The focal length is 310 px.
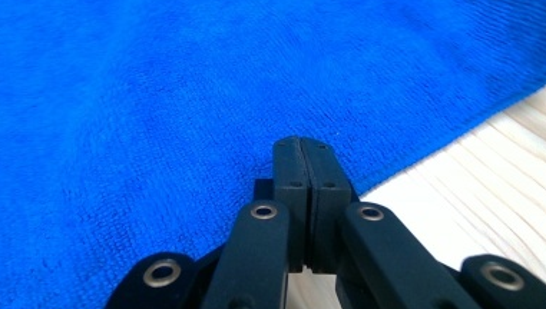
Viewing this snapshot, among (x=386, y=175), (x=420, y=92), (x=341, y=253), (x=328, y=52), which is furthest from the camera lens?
(x=328, y=52)

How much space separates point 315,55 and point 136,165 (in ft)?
0.309

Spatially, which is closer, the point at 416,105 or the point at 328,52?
the point at 416,105

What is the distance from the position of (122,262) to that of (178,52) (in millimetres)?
105

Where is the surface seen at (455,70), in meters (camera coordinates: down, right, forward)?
(-0.037, 0.079, 0.135)

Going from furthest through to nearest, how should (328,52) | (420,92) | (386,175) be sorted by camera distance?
(328,52)
(420,92)
(386,175)

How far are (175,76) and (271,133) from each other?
0.059 meters

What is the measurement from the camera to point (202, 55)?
15.4 cm

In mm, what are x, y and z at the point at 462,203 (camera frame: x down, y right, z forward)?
(20, 76, 125)

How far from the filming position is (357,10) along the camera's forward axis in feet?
0.529

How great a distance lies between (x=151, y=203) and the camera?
105mm

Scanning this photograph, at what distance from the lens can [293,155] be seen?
0.287 ft

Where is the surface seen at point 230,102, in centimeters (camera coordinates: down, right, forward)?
(-2.3, -1.9, 13.5)

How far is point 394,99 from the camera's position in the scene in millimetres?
128

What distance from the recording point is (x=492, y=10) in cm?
14.7

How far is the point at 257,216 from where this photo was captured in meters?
0.068

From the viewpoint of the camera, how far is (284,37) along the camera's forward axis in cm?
15.8

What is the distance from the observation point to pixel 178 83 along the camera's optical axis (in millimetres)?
144

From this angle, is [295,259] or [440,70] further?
[440,70]

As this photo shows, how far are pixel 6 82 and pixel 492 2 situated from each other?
0.246 m

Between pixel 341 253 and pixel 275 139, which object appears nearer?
pixel 341 253
